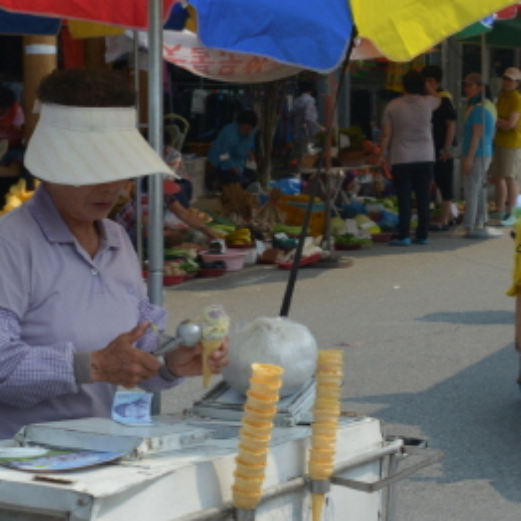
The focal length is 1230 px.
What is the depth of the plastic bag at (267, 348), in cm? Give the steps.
Edges: (223, 367), (316, 367)
Actual size: about 21.3 cm
Size in the image = 316 - 223 = 93 px
Depth = focal length * actual size / size in the image = 1230 * 21.3 / 93 = 281.7 cm
